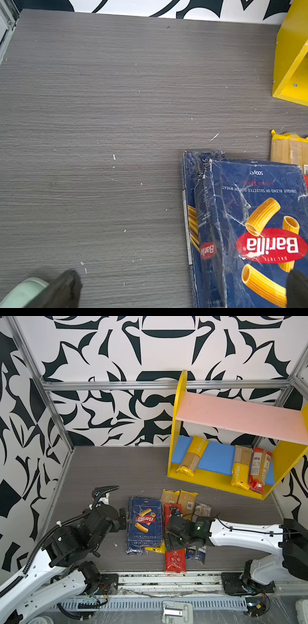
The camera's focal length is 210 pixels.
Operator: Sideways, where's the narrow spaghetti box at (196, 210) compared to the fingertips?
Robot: 26 mm to the right
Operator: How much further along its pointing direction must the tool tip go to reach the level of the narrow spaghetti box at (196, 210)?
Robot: 164 mm
